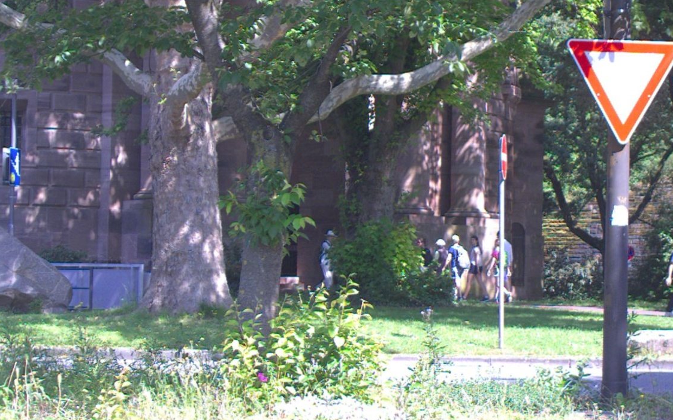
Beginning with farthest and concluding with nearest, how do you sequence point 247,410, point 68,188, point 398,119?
point 68,188 > point 398,119 > point 247,410

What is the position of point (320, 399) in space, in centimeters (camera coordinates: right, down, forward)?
(-10, 124, 1347)

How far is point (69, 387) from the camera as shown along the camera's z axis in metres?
13.7

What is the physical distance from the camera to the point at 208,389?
12593mm

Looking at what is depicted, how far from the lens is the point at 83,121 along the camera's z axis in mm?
50937

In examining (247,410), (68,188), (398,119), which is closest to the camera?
(247,410)

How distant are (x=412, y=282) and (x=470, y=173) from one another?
1562 cm

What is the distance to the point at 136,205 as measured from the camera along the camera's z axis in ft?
168

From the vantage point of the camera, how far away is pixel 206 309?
3014cm

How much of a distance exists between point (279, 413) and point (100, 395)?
1.30 m

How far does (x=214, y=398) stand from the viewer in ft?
37.7

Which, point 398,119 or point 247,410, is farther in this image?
point 398,119

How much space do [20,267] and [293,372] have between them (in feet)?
66.2

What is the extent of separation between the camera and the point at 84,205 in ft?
167

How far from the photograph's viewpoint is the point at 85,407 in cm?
1275

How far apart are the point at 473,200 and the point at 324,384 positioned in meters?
44.2

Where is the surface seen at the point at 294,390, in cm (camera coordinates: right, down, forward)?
(-26, 113, 1295)

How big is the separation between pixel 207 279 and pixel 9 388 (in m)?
16.5

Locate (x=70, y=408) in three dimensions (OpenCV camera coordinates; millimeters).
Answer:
(-1671, 1245, 12851)

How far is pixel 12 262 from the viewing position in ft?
108

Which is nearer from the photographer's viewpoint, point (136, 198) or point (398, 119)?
point (398, 119)

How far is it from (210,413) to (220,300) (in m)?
17.6
